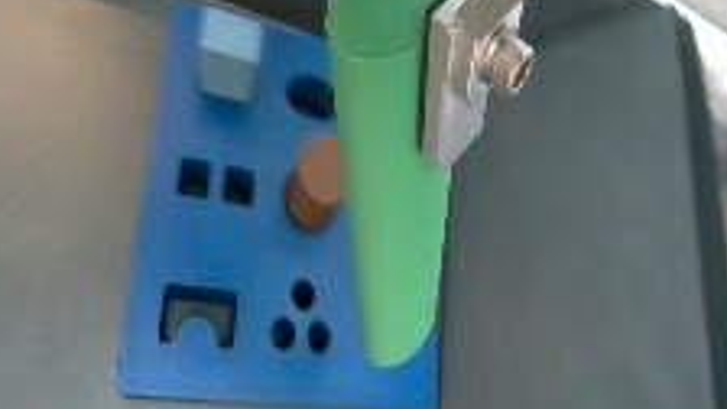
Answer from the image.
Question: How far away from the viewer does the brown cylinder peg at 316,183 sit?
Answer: Approximately 35.5 centimeters

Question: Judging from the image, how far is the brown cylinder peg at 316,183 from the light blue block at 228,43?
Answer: Approximately 9.7 centimeters

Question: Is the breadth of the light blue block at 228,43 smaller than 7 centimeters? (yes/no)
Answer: Yes

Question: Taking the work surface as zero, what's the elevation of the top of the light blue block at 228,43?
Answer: Approximately 9.9 centimeters

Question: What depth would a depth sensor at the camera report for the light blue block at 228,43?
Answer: Approximately 35.8 centimeters

